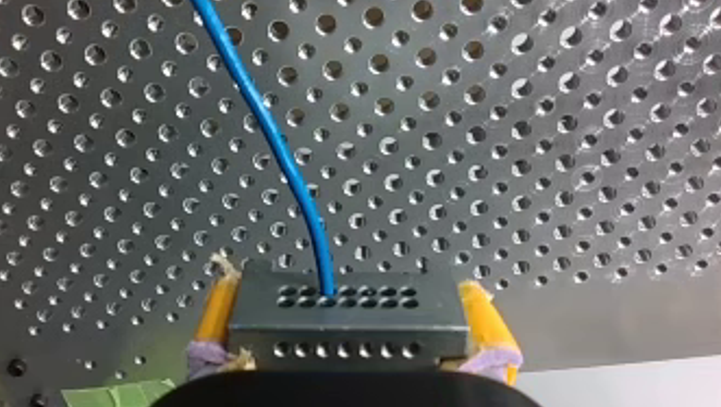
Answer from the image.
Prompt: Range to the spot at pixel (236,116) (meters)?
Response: It's 0.292 m away.

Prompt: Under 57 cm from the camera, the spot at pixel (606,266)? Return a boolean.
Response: true

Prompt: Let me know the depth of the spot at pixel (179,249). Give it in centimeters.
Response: Around 33.0 cm.

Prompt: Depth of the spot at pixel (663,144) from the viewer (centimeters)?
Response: That's 30.1 cm.

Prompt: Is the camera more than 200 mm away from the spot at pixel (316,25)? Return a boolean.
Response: true

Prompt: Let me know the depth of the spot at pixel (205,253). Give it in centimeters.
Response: I'd say 33.2 cm.

